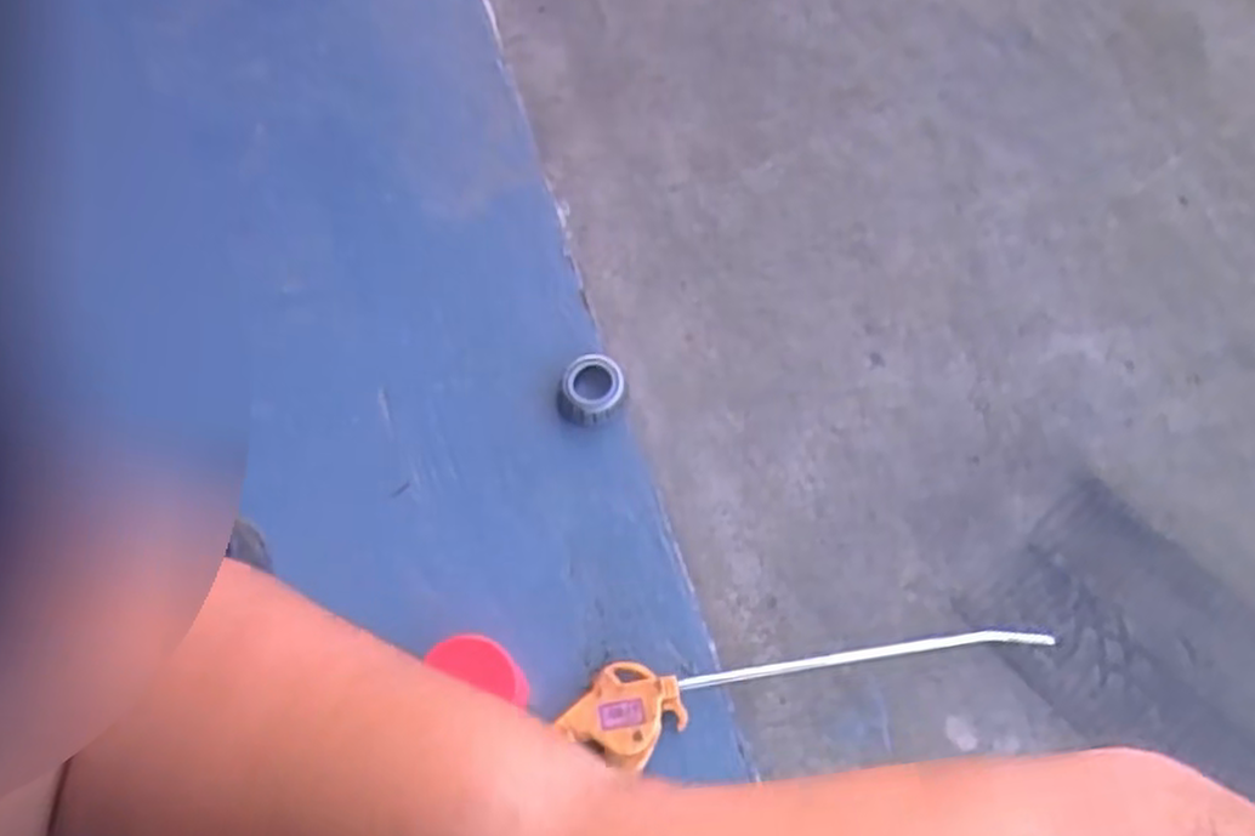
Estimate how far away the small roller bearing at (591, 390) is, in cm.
68.8
